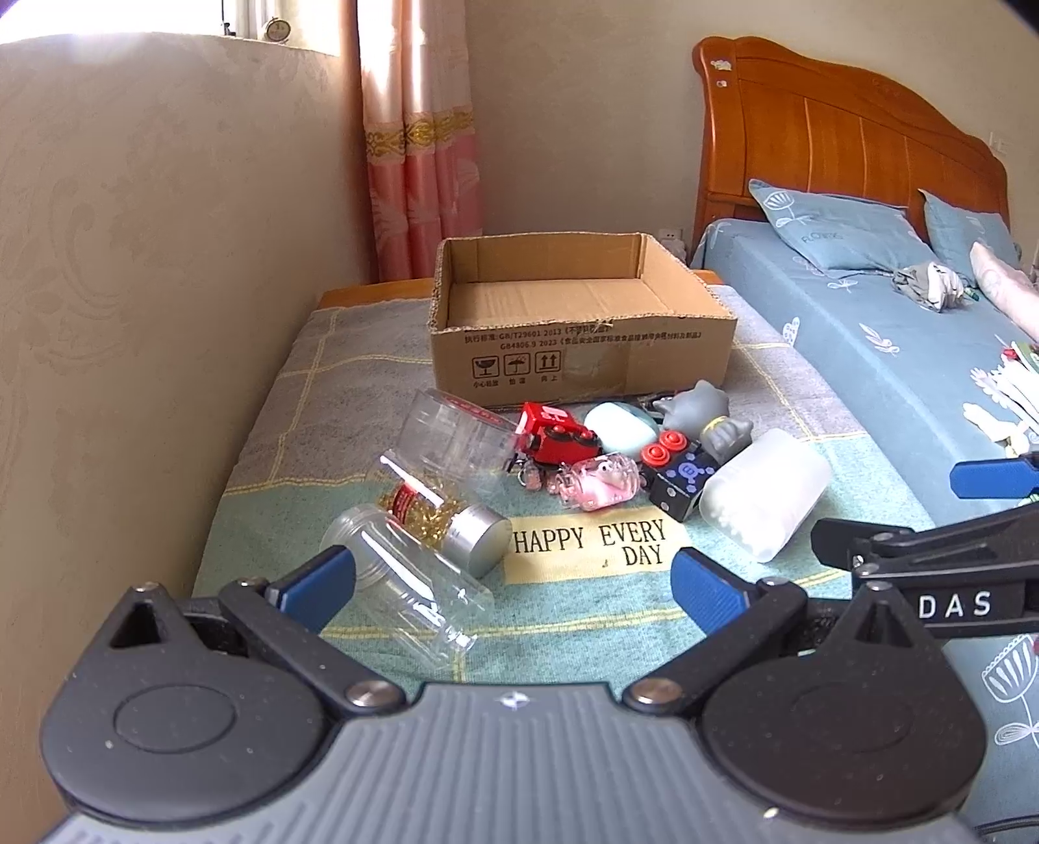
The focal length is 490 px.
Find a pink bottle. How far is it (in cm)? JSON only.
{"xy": [600, 482], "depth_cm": 30.6}
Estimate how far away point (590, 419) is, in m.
0.359
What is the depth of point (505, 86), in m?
1.160
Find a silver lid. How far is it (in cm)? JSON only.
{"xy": [478, 537], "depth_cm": 25.4}
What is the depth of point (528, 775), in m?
0.045
